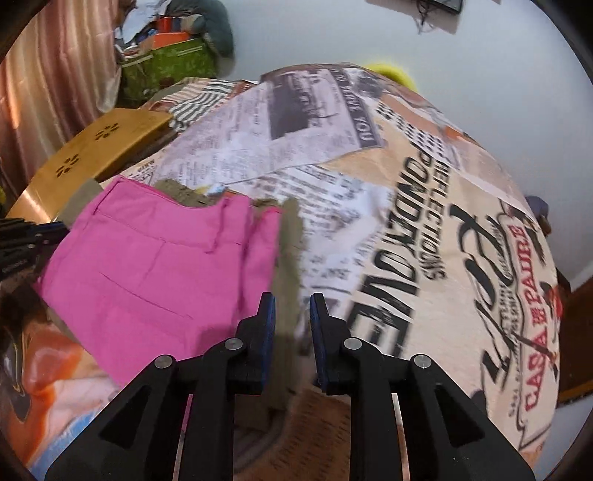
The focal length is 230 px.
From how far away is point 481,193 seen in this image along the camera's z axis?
0.239 meters

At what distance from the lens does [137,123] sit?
0.404 metres

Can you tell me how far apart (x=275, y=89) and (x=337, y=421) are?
410 mm

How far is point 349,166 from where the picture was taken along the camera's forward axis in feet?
0.823

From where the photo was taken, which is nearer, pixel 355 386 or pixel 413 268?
pixel 355 386

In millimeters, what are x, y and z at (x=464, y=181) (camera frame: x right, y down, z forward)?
(252, -93, 250)

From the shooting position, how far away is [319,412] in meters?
0.096

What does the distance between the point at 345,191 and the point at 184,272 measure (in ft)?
0.614

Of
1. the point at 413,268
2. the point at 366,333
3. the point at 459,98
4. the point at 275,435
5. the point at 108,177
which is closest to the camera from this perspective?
the point at 275,435

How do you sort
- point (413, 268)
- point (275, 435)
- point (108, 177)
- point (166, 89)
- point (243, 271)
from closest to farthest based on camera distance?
1. point (275, 435)
2. point (243, 271)
3. point (413, 268)
4. point (108, 177)
5. point (166, 89)

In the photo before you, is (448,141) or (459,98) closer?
(448,141)

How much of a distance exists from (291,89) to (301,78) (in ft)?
0.115

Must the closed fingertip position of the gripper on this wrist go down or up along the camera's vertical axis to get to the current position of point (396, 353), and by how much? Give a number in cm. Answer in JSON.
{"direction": "down", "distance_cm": 2.5}

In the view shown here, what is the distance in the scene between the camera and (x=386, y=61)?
726mm

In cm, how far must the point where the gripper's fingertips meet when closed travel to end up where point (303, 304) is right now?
2.7

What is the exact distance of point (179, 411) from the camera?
55 mm

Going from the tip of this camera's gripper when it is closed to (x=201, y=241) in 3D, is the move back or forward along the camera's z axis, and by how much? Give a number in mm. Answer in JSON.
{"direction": "forward", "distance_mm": 31}

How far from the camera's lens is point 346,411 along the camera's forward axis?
9.4cm

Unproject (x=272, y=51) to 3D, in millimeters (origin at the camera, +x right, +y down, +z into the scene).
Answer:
(-93, -1049, 905)

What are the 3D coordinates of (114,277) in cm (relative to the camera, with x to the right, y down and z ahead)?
(-13.8, 2.5, 14.0)

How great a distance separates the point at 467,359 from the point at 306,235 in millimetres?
176

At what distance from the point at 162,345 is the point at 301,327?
0.091 meters

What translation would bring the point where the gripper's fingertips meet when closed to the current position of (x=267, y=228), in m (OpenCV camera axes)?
(-0.017, -0.048, 0.034)

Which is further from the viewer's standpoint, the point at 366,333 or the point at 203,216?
the point at 203,216

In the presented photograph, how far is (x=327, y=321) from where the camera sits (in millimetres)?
93

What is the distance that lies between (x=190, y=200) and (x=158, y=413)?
0.697 ft

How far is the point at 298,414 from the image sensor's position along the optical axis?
0.318 feet
